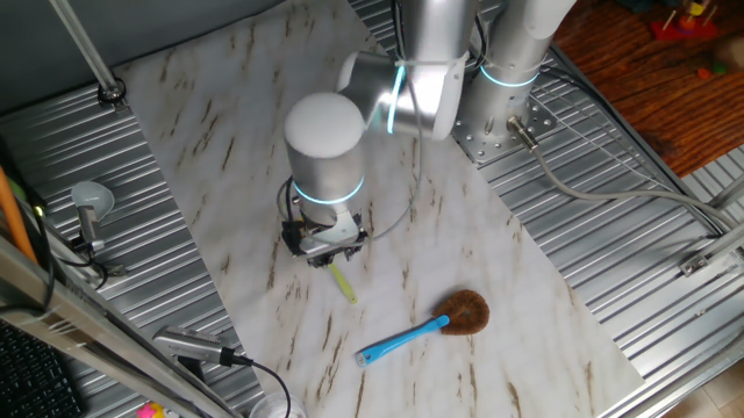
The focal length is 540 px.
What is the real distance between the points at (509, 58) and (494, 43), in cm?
4.1
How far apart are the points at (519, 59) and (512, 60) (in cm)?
1.3
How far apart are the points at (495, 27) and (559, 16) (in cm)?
11.7
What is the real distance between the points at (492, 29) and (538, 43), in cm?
9.4
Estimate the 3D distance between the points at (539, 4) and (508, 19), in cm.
8.9
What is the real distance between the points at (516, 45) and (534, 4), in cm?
11.2
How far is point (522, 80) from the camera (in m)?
1.072
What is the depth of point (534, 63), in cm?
103.4
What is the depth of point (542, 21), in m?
0.926
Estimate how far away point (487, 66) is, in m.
1.078
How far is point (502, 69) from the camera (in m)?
1.051
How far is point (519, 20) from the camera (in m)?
0.944
